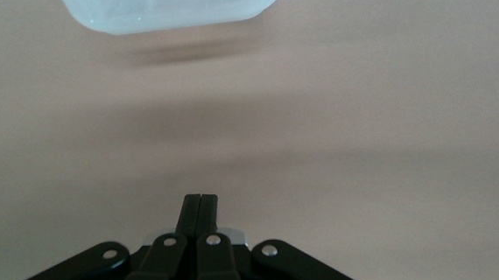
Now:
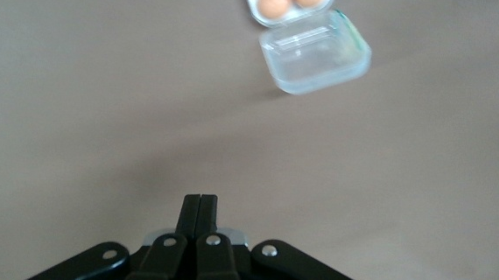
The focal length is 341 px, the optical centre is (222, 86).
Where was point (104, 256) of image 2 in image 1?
on the gripper
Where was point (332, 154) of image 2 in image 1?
[228, 186]
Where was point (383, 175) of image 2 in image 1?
[310, 240]
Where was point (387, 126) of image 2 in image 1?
[333, 157]
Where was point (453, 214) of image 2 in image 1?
out of view
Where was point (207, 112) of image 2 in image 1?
[25, 68]
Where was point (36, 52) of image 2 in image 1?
out of view
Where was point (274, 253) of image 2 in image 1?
on the gripper
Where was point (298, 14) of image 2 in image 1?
out of view
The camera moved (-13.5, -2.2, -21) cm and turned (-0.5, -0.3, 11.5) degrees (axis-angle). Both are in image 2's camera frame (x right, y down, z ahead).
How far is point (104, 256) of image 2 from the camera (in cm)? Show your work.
Same point in image 1: it moves with the camera, so can't triangulate
Depth ≈ 10.6 cm
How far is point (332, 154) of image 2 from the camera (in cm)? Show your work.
Same point in image 1: (228, 186)
Lens distortion: small
Corrected for the turn = (228, 186) rotated by (0.5, 0.3, -11.5) degrees = (249, 179)
Shift in x = 249 - 332 = -83 px
Pixels from centre = 249 - 222 = 27 px
Depth = (focal length × move right - pixels from centre × move ahead) / shift = (341 × (-13.5) - 27 × (-21)) / (-83) = (-4603.5 - (-567)) / (-83) = -4036.5 / (-83) = 48.6 cm
